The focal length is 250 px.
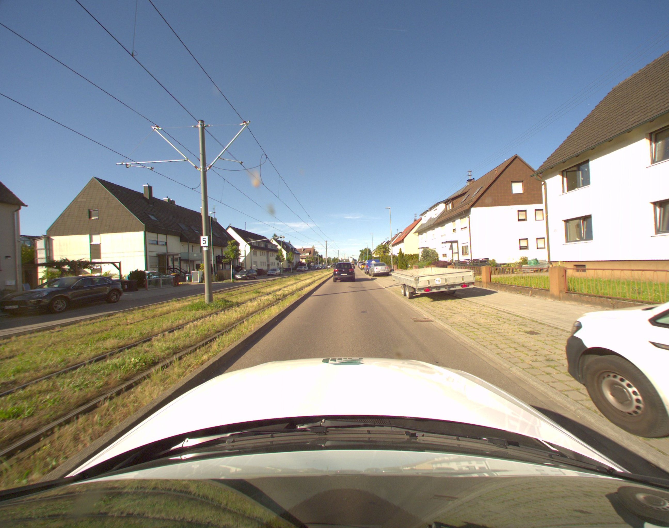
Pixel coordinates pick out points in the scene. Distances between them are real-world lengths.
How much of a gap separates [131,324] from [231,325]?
10.2ft

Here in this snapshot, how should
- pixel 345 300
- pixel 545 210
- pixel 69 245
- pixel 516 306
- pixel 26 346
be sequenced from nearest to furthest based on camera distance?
pixel 26 346
pixel 516 306
pixel 345 300
pixel 545 210
pixel 69 245

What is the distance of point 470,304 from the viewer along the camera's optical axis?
8081 mm

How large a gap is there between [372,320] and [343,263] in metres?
13.8

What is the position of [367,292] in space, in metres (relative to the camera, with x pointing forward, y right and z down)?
(13.28, 1.51, 1.55)

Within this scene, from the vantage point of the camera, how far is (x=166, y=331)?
5.63 metres

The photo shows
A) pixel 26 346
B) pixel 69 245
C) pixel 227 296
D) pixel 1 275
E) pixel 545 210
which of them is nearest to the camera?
pixel 26 346

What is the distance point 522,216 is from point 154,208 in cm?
4427

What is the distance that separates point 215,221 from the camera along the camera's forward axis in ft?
165

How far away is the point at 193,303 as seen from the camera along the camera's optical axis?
1085 centimetres

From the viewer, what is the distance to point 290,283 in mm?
20622

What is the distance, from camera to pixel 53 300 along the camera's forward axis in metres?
11.1

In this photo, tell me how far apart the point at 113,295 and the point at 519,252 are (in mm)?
31302

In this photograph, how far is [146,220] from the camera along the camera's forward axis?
2952 cm

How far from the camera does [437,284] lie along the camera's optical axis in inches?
346

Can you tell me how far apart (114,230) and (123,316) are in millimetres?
27279

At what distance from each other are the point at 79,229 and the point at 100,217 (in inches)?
114

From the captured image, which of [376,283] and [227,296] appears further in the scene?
[376,283]

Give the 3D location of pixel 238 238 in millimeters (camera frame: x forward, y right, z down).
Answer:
(58342, -23442, -5520)

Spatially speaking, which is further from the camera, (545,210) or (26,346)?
(545,210)

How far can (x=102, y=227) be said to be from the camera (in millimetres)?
28339

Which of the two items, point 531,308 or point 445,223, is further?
point 445,223

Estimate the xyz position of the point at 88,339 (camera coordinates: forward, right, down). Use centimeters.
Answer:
(546, -546, 166)
